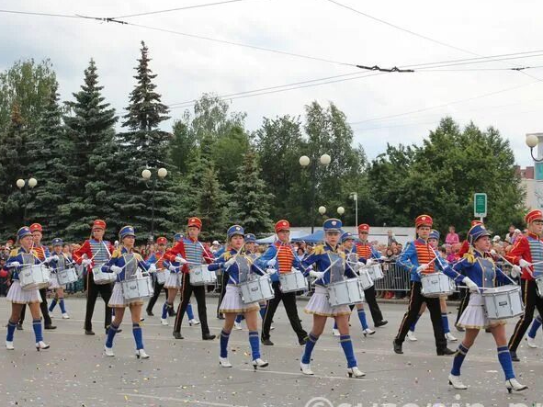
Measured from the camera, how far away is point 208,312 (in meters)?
25.4

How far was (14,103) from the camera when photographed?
225 ft

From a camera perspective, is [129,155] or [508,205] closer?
[129,155]

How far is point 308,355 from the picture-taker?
12.9m

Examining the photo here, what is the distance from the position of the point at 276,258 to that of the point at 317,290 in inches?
90.3

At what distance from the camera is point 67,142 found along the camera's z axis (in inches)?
2045

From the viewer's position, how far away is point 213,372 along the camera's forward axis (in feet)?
43.8

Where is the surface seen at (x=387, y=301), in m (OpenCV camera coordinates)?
(3.47, 2.95, 28.24)

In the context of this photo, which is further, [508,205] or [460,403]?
[508,205]

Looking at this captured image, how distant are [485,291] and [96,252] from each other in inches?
365

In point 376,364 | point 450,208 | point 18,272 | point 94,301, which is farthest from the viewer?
point 450,208

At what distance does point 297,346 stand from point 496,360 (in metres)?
3.87

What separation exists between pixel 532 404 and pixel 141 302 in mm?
7092

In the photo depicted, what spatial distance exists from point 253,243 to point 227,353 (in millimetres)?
1729

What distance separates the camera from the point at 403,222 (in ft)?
250

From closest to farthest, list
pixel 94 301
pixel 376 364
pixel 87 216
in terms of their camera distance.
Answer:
pixel 376 364 < pixel 94 301 < pixel 87 216

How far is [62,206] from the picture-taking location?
4961 cm

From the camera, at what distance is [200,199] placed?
56.5 m

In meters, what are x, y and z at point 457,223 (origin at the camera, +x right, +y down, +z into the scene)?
(14.00, 1.53, 71.23)

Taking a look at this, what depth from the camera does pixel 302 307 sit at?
27.8 meters

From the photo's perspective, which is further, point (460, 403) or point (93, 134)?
point (93, 134)

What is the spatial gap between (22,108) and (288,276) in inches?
2352

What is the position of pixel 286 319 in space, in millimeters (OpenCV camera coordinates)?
(359, 2829, 22987)
